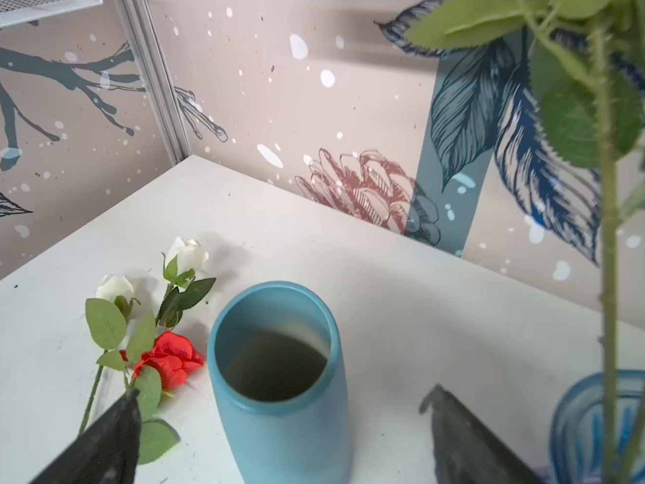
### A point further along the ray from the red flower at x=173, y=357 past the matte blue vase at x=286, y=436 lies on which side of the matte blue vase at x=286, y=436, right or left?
Right

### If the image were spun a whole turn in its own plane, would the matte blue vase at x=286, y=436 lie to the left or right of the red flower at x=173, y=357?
Right

